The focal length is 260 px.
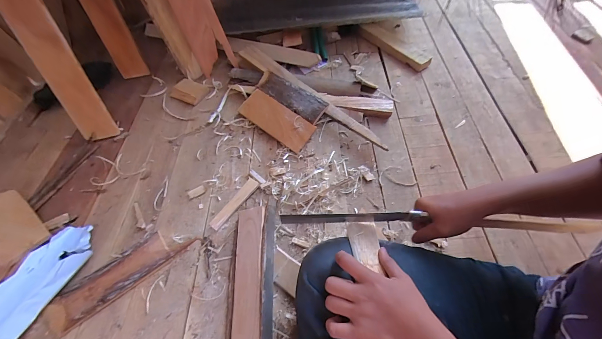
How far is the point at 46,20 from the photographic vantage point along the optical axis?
25.68 inches

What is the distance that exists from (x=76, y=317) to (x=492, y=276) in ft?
2.502

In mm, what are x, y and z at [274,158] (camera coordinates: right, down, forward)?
(-74, -31, 728)

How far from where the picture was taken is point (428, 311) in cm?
29.7

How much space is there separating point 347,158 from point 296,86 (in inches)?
10.87

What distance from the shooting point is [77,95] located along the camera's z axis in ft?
2.405

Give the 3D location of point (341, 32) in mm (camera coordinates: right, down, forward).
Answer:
(152, -515, 990)

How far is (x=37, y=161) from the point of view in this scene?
2.534ft

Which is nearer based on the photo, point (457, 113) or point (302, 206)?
point (302, 206)

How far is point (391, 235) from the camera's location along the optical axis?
0.577 meters

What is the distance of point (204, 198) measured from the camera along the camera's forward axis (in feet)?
2.185

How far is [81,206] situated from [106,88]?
48.9 cm

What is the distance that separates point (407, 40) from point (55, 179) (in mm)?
1189

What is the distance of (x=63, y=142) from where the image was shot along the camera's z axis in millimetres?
808

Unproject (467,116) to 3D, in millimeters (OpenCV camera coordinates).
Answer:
(477, -151, 753)

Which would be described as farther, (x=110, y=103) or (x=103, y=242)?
(x=110, y=103)

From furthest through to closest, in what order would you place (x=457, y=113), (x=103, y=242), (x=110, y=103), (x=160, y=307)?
(x=110, y=103), (x=457, y=113), (x=103, y=242), (x=160, y=307)

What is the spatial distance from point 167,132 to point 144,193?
209 mm

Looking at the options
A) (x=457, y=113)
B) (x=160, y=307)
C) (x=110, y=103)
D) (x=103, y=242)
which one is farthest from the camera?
(x=110, y=103)

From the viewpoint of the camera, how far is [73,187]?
0.701m

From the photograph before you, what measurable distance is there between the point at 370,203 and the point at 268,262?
28.2cm

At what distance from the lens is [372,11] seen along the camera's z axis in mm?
962

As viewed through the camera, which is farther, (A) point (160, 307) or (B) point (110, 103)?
(B) point (110, 103)
